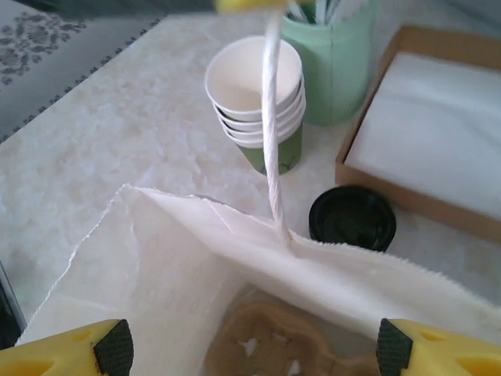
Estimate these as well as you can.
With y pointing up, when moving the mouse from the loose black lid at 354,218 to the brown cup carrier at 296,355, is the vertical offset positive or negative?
Negative.

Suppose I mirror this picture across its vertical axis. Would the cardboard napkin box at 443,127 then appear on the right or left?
Left.

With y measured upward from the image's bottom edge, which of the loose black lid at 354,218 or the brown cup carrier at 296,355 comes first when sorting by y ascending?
The brown cup carrier.

